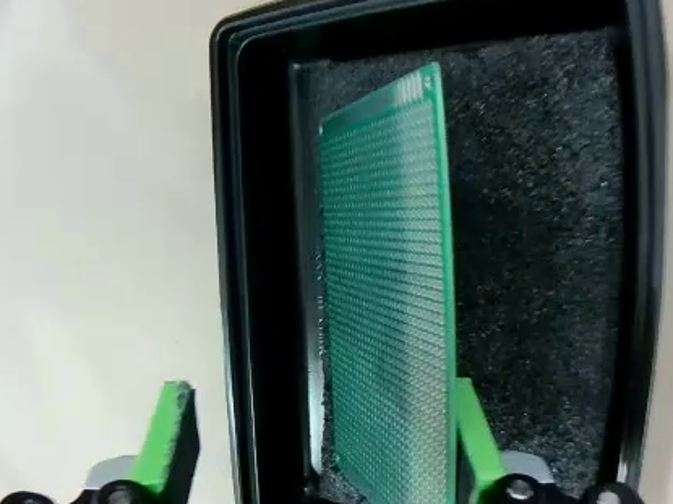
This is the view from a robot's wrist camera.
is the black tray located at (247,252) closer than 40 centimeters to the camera yes
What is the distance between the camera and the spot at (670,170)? 14.5 centimeters
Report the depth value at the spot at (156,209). 24.8 centimeters
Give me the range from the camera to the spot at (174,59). 23.4 centimeters
